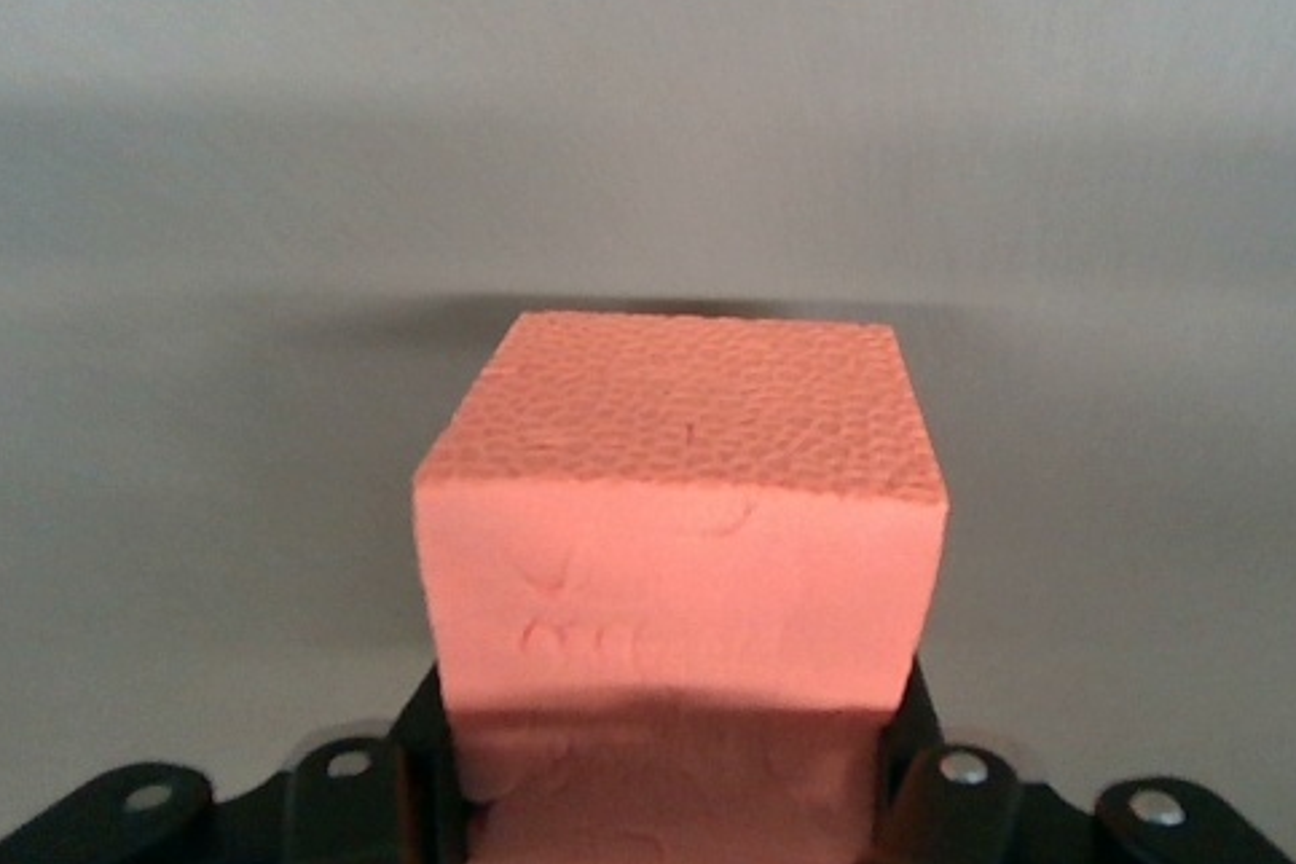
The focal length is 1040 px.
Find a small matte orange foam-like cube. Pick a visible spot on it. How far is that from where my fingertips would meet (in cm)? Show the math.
Where the fingertips would meet: at (683, 713), depth ≈ 16.4 cm
Small matte orange foam-like cube: at (677, 516), depth ≈ 11.3 cm
Ahead = object depth - fingertip depth = 11.3 - 16.4 = -5.1 cm
Right of the fingertips ≈ 0.3 cm
Down from the fingertips ≈ -4.1 cm
Distance = √(ahead² + right² + down²) = √((-5.1)² + 0.3² + (-4.1)²) = 6.6 cm
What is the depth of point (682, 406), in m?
0.133
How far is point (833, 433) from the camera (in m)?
0.128
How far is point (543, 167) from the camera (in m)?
0.192
